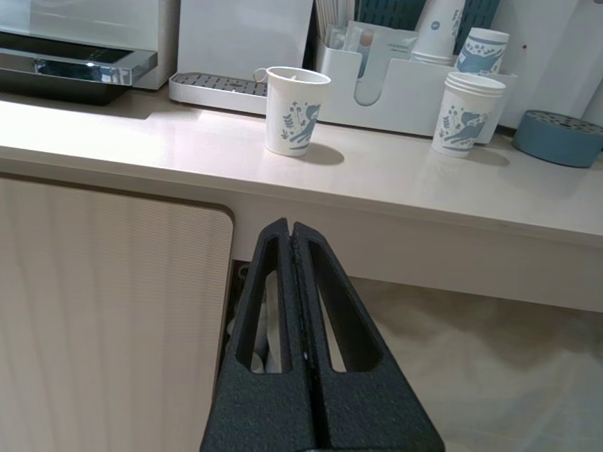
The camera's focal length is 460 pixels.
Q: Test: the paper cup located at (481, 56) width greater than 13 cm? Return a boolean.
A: false
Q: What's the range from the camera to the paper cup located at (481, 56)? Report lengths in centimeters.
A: 63.4 cm
